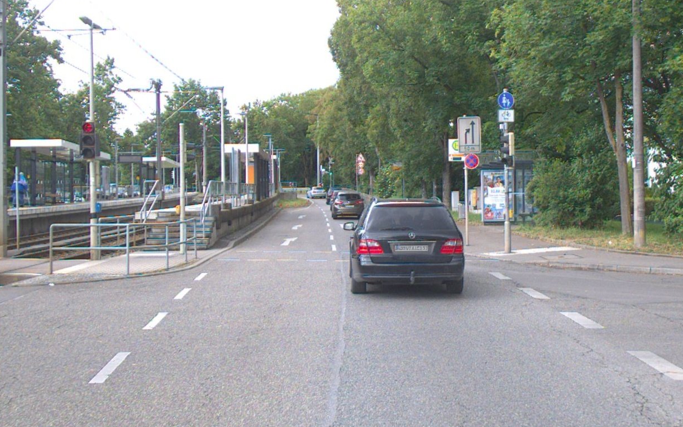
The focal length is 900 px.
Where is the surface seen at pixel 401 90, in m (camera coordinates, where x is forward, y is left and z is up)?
(41.25, -2.74, 5.38)

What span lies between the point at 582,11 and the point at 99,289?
631 inches

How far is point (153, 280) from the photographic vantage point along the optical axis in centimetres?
1654

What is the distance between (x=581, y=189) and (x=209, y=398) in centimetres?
2404

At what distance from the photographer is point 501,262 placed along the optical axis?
2093cm

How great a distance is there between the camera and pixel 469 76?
4089 centimetres

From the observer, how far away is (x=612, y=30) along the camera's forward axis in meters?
23.4

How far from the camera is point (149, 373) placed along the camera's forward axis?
7.83 meters

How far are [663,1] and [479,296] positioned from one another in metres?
11.0

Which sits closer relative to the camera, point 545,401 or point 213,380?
point 545,401

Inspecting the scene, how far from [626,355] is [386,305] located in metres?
4.54

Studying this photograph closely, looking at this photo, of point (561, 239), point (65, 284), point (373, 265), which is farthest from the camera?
point (561, 239)

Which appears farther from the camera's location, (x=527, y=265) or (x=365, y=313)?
(x=527, y=265)

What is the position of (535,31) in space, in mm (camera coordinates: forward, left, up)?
(25898, -5662, 5067)

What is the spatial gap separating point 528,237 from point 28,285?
17340 millimetres

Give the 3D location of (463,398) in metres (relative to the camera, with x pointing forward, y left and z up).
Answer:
(6.80, -0.92, -1.33)

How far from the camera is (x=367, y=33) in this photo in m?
40.5

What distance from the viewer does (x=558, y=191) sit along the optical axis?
95.5 feet

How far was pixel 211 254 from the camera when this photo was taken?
23.5 m

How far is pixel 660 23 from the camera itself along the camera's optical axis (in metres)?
20.2

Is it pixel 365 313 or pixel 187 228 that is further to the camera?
pixel 187 228

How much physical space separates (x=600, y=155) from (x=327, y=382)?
2349 cm

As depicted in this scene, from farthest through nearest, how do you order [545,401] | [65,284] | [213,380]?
1. [65,284]
2. [213,380]
3. [545,401]
